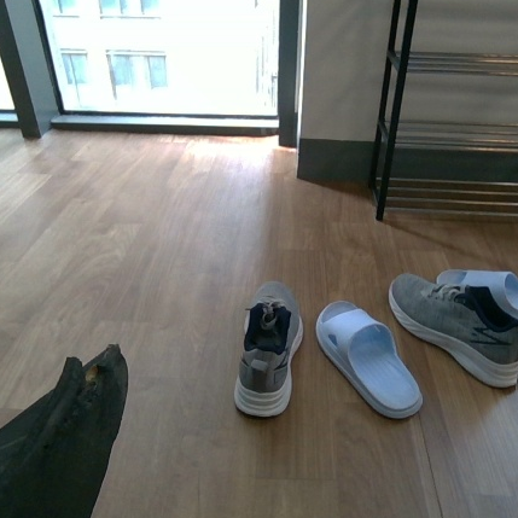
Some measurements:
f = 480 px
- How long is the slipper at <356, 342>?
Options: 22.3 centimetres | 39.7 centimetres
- 22.3 centimetres
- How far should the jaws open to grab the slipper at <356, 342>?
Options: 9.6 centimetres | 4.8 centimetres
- 9.6 centimetres
